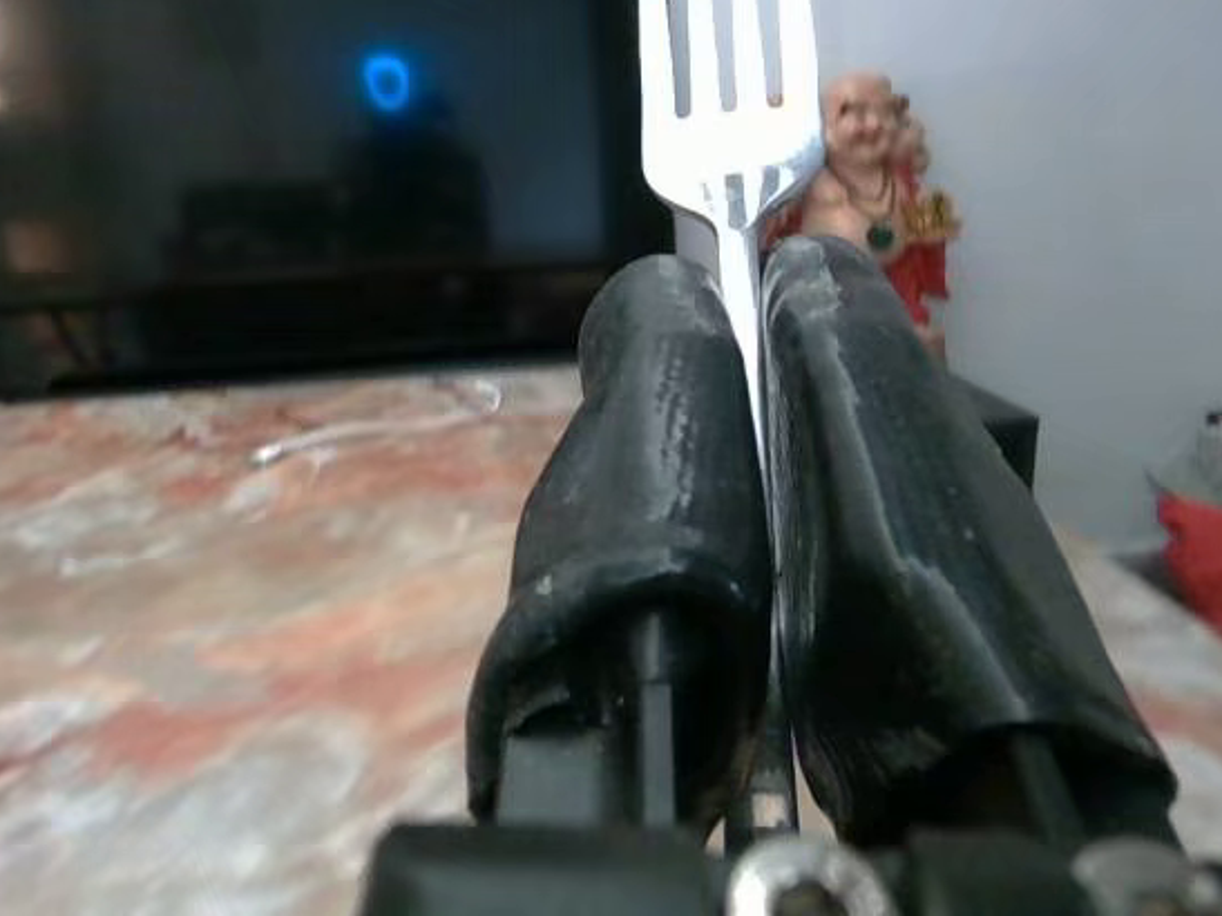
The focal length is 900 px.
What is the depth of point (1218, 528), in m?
0.827
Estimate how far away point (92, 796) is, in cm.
31.9
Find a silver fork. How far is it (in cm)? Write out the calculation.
Location: (724, 166)
Edges: (643, 170), (822, 158)
Size in the image = sqrt((822 - 643)^2 + (170 - 158)^2) = 179 px
Physical size ≈ 2.2 cm
Distance = focal length * physical size / size in the image = 900 * 2.2 / 179 = 11.1 cm
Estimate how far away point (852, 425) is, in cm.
6.7
